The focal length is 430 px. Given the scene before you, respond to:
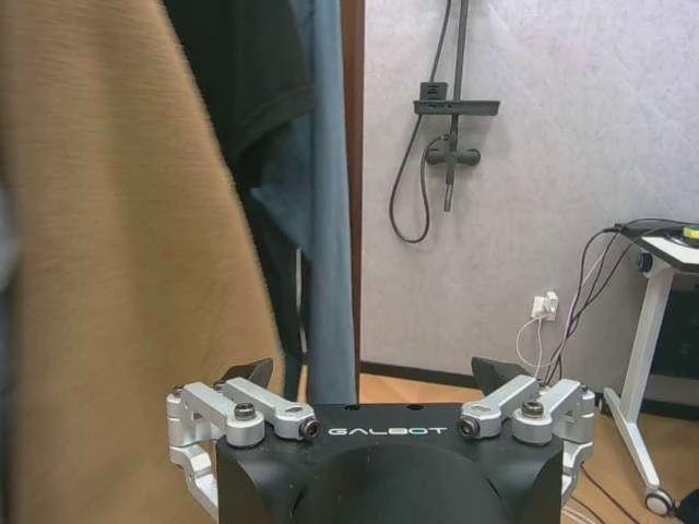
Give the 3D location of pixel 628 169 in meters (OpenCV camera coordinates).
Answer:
(0.926, -0.327, 1.436)

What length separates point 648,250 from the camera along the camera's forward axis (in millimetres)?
1188

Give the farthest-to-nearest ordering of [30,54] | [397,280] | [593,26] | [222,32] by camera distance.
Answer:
[397,280]
[593,26]
[222,32]
[30,54]

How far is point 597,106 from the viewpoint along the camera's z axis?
4.611ft

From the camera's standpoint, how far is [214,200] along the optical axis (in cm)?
25.6

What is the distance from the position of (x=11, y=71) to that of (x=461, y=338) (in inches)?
66.85

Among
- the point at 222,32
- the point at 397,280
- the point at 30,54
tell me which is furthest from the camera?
the point at 397,280

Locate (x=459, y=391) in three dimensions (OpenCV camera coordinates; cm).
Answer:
(44.0, 51.1, 177.1)

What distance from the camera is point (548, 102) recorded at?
1.437 metres

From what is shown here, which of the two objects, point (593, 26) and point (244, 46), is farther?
point (593, 26)

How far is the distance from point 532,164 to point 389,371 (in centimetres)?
100.5

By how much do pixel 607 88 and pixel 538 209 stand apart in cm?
43.0

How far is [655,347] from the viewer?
4.539 ft

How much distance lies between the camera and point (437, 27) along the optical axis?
4.759 ft

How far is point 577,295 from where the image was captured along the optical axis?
1.550 meters

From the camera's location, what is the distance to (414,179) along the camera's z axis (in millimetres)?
1608

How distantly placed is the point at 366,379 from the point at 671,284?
3.744ft

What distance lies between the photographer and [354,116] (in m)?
0.831

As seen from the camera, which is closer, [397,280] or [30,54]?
[30,54]

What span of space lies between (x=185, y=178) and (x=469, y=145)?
143.8 centimetres

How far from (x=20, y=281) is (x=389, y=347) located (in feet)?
5.507

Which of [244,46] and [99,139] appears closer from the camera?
[99,139]

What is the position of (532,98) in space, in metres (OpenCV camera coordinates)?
(0.607, -0.568, 1.446)
